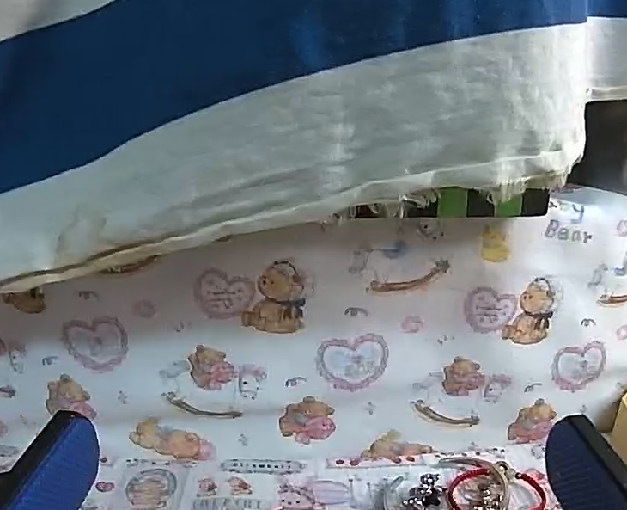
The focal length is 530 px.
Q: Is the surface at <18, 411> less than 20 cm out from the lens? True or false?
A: False
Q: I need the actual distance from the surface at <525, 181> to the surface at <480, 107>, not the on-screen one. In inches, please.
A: Roughly 1.1 in in a straight line.
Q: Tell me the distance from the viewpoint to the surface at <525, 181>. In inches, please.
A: Depth: 6.3 in.
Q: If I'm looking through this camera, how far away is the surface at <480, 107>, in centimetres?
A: The camera is 15.1 cm from the surface at <480, 107>.
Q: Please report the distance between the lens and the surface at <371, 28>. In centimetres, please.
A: I'd say 14.7 cm.
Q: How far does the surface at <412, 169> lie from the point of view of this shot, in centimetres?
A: I'd estimate 16.0 cm.
